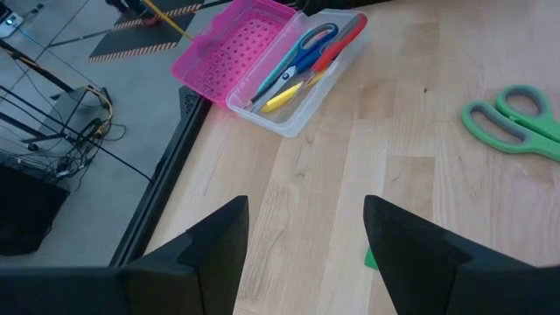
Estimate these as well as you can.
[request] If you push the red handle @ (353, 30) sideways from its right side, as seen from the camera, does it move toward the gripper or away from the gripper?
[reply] toward the gripper
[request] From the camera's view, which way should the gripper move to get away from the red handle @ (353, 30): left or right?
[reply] left
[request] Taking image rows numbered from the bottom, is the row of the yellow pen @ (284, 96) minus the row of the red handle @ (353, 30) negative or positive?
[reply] negative
